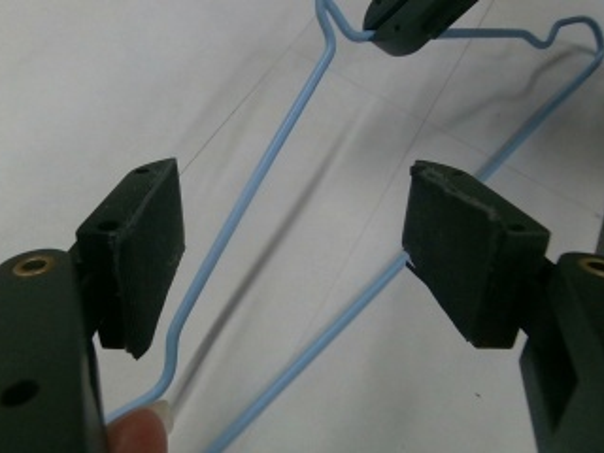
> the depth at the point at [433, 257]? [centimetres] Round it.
10
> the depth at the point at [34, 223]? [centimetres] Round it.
18
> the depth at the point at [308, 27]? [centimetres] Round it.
26
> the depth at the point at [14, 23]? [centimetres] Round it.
22
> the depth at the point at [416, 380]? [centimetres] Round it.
18
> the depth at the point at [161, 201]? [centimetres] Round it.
9
